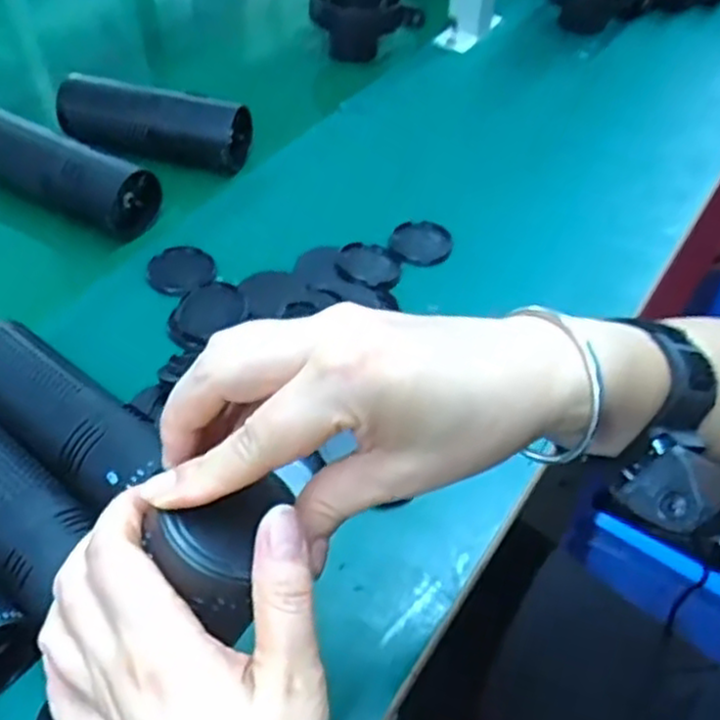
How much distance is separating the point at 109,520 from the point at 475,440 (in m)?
0.13

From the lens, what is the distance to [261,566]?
23.9cm

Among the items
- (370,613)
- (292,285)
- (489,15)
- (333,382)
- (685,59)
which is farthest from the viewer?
(685,59)

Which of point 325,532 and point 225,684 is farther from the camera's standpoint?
point 325,532

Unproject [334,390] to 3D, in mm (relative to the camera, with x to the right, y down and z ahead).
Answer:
(-8, 9, 222)

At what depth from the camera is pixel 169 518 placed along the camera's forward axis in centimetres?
24.5

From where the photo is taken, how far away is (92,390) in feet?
1.41

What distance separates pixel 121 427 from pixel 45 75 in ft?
6.59

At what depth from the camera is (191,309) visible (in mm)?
531

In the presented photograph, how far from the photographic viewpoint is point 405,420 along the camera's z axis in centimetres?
22.9

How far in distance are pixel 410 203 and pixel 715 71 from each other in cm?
51.1

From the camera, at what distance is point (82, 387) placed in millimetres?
423

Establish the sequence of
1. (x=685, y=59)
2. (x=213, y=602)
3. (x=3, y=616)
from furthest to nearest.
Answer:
(x=685, y=59)
(x=3, y=616)
(x=213, y=602)

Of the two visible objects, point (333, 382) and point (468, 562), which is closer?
point (333, 382)

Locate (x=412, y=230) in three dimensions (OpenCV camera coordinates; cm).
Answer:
(4.3, -10.6, 60.9)

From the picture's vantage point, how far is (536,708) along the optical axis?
53.2 centimetres

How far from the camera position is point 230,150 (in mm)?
657

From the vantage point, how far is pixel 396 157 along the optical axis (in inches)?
29.96

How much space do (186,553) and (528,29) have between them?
83.6cm

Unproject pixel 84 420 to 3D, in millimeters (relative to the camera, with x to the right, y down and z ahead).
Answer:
(-149, 33, 404)

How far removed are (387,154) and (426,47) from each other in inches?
6.50

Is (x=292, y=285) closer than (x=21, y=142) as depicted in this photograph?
Yes

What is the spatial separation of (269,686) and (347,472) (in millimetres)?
72
